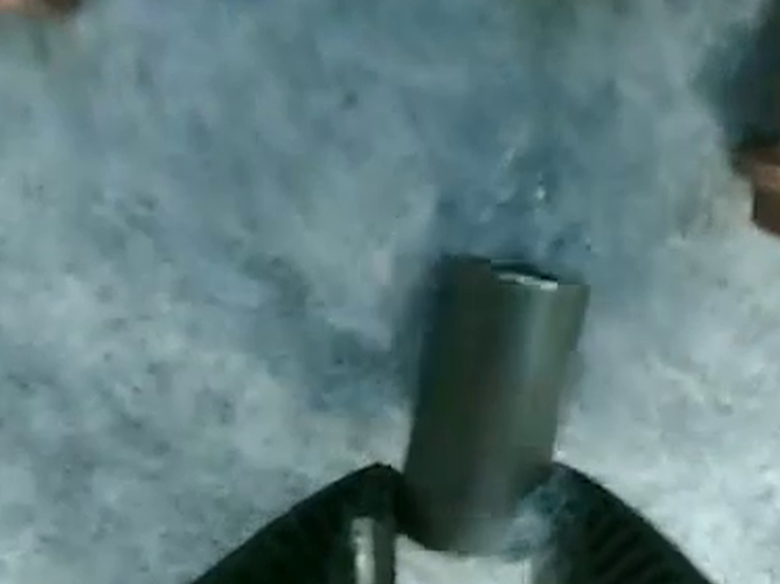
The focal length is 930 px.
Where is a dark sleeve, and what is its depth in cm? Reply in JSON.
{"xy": [498, 400], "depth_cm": 10.8}
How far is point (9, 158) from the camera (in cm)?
11.7
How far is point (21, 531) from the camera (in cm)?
14.1
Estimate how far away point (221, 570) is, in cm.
10.1
